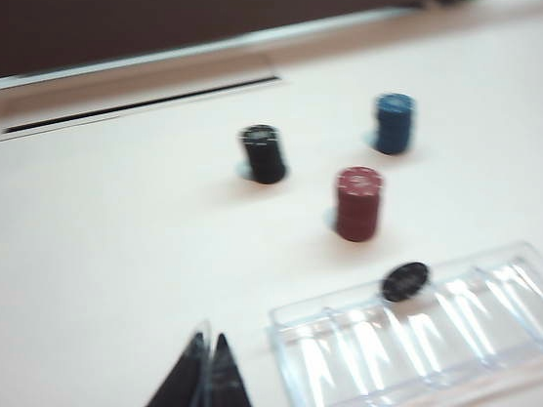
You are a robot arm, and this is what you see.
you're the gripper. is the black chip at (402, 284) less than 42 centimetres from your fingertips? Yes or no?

yes

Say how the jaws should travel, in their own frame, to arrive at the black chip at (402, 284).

11.6 centimetres right; 14.6 centimetres down; 17.8 centimetres forward

